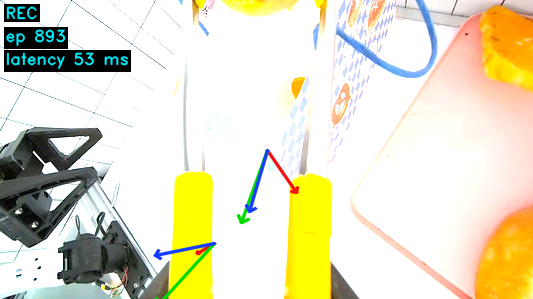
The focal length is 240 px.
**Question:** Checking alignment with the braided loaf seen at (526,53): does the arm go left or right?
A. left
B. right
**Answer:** B

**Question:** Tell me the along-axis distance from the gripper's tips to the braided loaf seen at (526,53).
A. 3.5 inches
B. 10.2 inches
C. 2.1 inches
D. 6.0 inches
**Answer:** B

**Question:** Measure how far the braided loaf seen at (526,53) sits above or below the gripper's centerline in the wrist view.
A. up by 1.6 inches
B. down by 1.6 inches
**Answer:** A

